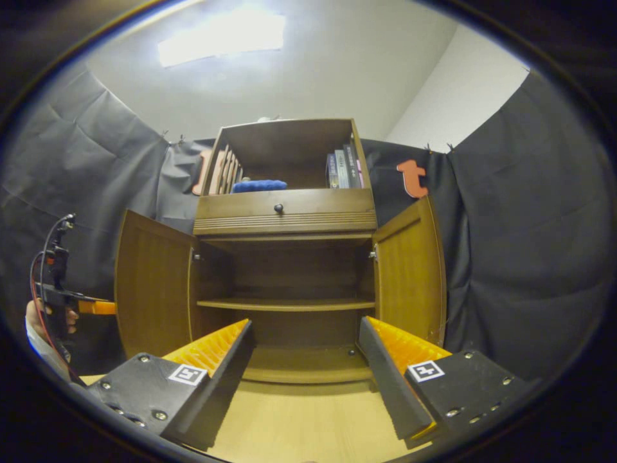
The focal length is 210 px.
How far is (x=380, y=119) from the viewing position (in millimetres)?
2151

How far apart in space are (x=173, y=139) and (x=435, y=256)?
5.276ft

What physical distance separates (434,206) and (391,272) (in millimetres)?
217

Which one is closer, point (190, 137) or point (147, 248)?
point (147, 248)

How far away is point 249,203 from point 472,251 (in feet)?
3.726

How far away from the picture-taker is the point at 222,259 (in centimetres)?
75.9

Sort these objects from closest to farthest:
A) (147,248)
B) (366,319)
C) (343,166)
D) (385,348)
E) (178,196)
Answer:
(385,348)
(366,319)
(147,248)
(343,166)
(178,196)

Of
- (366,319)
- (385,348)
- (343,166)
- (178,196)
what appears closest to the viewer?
(385,348)

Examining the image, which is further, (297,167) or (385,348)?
(297,167)

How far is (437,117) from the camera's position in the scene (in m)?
1.343

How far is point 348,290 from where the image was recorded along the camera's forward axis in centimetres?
84.3

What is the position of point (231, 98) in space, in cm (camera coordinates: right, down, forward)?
(-78.5, -158.0, 160.1)

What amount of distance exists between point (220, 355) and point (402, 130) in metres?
2.709

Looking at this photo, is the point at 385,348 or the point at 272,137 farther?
the point at 272,137

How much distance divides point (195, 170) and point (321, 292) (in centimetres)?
100.8

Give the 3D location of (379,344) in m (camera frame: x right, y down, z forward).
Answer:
(0.045, 0.080, 0.105)

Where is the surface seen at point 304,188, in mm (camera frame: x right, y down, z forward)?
(-21, -250, 1025)

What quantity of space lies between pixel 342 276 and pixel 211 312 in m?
0.558

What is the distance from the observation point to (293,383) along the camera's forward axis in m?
0.467

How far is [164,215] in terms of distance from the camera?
0.859 meters

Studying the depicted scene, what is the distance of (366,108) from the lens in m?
1.982

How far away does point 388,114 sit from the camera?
2.048 m

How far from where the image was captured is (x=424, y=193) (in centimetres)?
102.6
